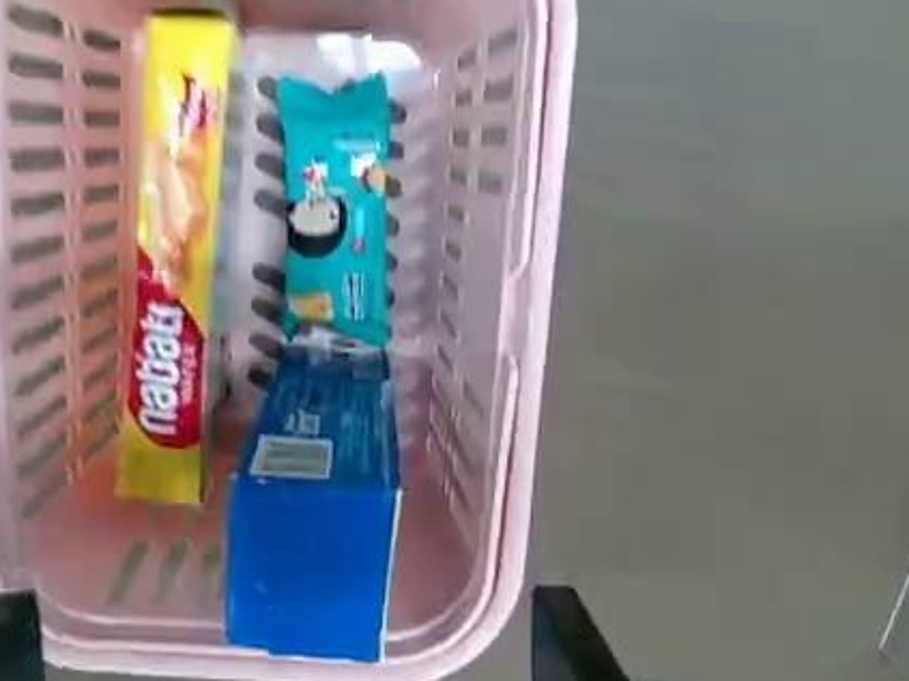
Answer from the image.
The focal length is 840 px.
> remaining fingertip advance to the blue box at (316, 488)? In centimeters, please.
10.1 centimeters
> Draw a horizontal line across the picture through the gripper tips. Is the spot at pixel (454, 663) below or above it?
below
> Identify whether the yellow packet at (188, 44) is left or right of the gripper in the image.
left
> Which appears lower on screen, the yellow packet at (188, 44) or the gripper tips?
the gripper tips
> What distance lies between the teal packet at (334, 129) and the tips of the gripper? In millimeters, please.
255 millimeters
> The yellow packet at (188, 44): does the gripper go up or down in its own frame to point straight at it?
up
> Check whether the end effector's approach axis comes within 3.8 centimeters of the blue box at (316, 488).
yes
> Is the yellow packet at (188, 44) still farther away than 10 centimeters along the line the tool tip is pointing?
yes
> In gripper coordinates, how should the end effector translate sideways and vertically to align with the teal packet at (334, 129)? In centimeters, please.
0.5 centimeters right, then 10.5 centimeters up
